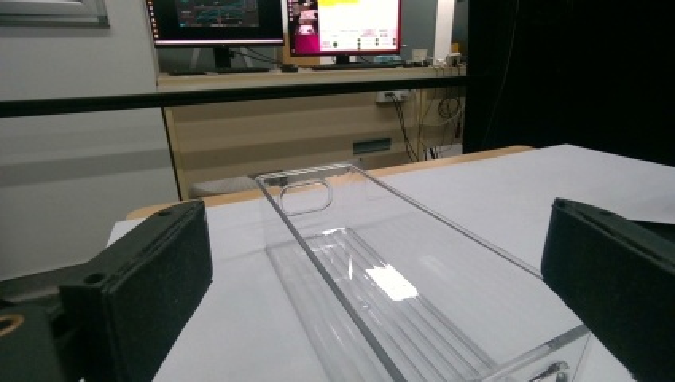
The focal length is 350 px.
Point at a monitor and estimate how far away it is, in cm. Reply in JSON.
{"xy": [341, 27], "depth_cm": 179.7}
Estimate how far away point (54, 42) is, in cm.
108.8
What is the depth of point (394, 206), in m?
0.28
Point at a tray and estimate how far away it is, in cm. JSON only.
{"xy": [422, 306], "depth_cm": 25.9}
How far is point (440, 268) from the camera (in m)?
0.24
